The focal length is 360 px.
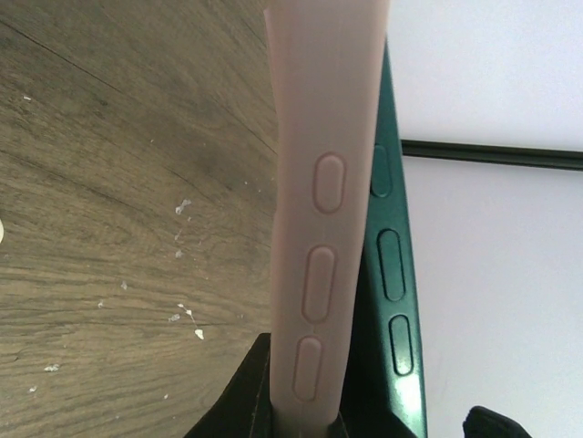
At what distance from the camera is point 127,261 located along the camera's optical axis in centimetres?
30.1

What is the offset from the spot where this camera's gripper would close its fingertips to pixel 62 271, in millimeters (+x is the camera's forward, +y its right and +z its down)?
(158, -167, 1)

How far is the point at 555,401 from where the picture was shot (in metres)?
0.63

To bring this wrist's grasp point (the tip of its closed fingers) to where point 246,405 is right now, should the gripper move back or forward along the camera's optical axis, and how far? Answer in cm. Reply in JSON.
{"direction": "back", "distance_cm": 3.7}

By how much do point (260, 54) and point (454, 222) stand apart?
558 mm

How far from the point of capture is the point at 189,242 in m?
0.36

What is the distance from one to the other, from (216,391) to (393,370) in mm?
452

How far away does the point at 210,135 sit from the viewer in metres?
0.36

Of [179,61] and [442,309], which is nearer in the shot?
[179,61]

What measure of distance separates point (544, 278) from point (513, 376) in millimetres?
195

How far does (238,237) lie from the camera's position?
43.8 cm

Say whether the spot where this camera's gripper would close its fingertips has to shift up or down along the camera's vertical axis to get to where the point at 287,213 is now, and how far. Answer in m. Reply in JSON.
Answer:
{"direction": "up", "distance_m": 0.036}

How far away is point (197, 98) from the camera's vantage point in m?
0.34

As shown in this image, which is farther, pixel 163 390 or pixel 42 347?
pixel 163 390

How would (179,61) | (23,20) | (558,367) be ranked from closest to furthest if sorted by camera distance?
(23,20)
(179,61)
(558,367)

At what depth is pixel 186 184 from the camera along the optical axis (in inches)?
13.62

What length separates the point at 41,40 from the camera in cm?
21.8

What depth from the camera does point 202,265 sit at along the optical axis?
0.39m

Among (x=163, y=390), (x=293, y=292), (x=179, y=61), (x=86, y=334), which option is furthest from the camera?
(x=163, y=390)

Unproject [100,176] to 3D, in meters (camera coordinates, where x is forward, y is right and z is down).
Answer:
(0.267, -0.147, -0.034)

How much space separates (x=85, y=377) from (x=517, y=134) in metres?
0.78

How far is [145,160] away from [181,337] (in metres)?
0.19

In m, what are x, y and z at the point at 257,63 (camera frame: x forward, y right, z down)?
(0.415, -0.044, -0.185)

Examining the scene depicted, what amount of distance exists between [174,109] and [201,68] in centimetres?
5.3

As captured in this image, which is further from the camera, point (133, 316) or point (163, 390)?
point (163, 390)

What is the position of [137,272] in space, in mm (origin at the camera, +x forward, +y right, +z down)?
(310, -138, 44)

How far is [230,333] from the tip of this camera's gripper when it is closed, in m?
0.39
